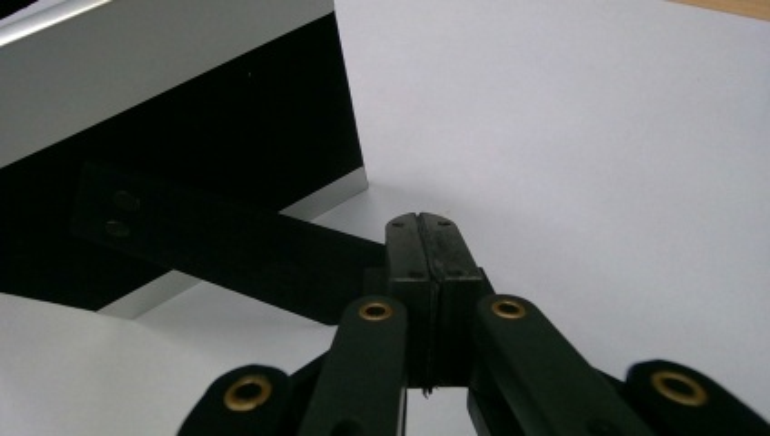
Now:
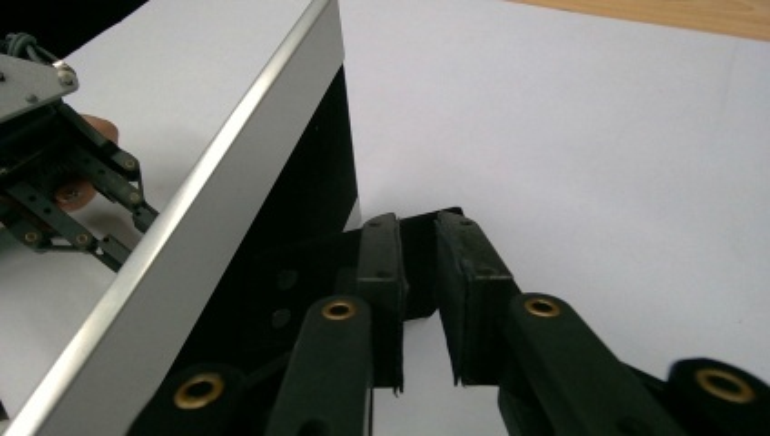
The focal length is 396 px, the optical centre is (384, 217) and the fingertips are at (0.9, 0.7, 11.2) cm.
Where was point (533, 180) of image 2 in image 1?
[550, 171]
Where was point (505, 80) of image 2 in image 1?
[524, 57]
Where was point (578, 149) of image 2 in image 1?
[603, 138]
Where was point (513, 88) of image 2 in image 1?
[532, 66]
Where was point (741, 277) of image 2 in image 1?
out of view
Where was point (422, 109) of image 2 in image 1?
[429, 84]
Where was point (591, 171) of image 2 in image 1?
[617, 163]
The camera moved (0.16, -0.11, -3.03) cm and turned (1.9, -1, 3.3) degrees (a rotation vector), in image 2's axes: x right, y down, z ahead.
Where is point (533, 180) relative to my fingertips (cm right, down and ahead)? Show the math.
Same point in image 1: (550, 171)
Lens distortion: small
Without the rotation = (550, 171) rotated by (-1.9, 1, -3.3) degrees = (555, 174)
Parallax in x = 555 - 533 = 22 px
Pixels from centre = 555 - 384 = 171 px
Depth = (focal length * move right - pixels from centre * move ahead) / parallax = (396 * 0.16 - 171 * (-3.03)) / 22 = (63.36 - (-518.13)) / 22 = 581.49 / 22 = 26.4 cm
Right of the camera = (x - centre x) * depth / focal length = (533 - 384) * 26.4 / 396 = 9.9 cm
Down from the camera = (y - centre y) * depth / focal length = (180 - 217) * 26.4 / 396 = -2.5 cm
From the fingertips = (right, down, depth) - fingertips = (9.9, -2.5, 26.4) - (0.9, 0.7, 11.2) = (9.0, -3.2, 15.2) cm
Between the fingers? no
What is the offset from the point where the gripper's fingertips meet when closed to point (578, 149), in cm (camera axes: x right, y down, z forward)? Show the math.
Same point in image 1: (603, 138)
Lens distortion: small
Without the rotation = (603, 138) rotated by (-1.9, 1, -3.3) degrees = (606, 138)
Parallax in x = 606 - 578 = 28 px
Pixels from centre = 606 - 384 = 222 px
Depth = (focal length * move right - pixels from centre * move ahead) / parallax = (396 * 0.16 - 222 * (-3.03)) / 28 = (63.36 - (-672.66)) / 28 = 736.02 / 28 = 26.3 cm
Right of the camera = (x - centre x) * depth / focal length = (578 - 384) * 26.3 / 396 = 12.9 cm
Down from the camera = (y - centre y) * depth / focal length = (149 - 217) * 26.3 / 396 = -4.5 cm
From the fingertips = (right, down, depth) - fingertips = (12.9, -4.5, 26.3) - (0.9, 0.7, 11.2) = (12.0, -5.2, 15.1) cm
Between the fingers? no
